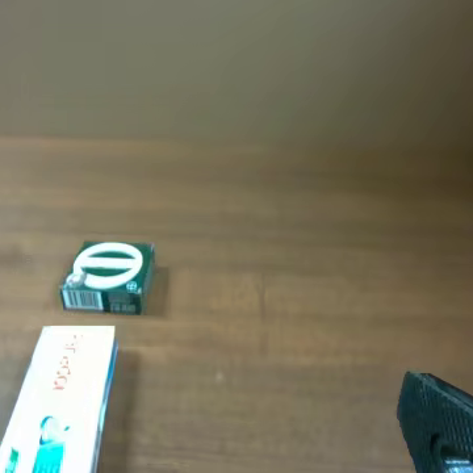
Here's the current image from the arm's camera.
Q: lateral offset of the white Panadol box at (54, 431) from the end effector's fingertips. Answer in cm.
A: Roughly 8.3 cm to the left for the white Panadol box at (54, 431).
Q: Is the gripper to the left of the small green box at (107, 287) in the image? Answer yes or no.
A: No
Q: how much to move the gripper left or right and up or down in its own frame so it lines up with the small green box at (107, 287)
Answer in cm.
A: To line the gripper up with the small green box at (107, 287) in its own frame, it should move 7.7 cm to the left and 10.1 cm down.
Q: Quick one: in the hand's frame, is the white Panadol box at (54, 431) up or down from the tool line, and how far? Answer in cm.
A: In the gripper's frame, the vertical correction needed to align with the white Panadol box at (54, 431) is 12.2 cm down.
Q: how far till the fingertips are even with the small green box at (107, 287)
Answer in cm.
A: It's 20.9 cm.
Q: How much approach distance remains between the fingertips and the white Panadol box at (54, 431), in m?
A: Around 0.093 m forward.
